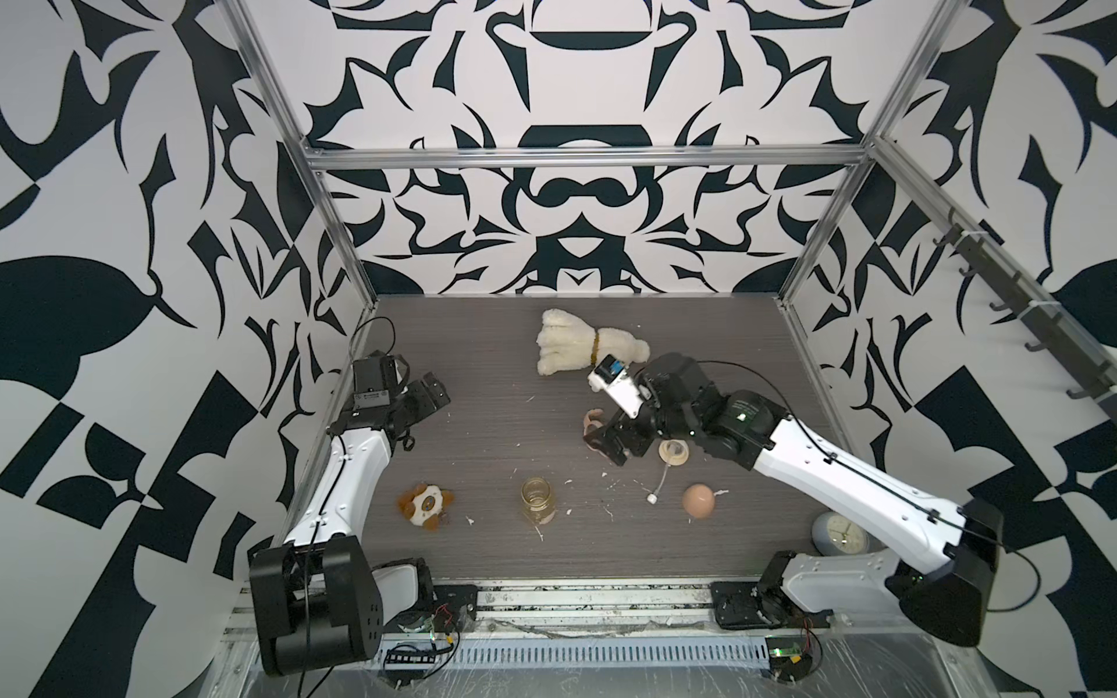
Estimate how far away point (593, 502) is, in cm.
88.0
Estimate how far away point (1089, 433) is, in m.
0.563
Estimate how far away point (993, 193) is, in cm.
70.4
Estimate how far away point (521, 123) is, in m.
0.897
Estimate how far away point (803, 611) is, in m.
0.634
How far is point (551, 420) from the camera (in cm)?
99.4
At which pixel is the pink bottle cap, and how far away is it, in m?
(698, 501), 0.841 m
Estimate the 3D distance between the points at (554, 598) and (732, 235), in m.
0.926
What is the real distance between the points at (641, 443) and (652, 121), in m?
0.654
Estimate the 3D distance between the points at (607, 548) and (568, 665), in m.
0.194
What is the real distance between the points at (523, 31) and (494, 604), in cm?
100.5
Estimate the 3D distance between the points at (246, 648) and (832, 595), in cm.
89.4
